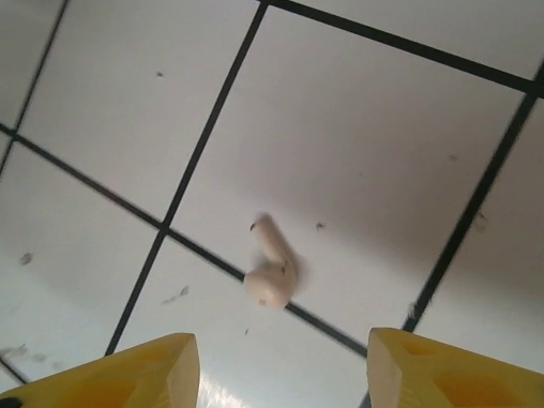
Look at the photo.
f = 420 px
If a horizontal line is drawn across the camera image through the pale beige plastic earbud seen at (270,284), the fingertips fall below it.
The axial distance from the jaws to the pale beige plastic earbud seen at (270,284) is 49 millimeters.
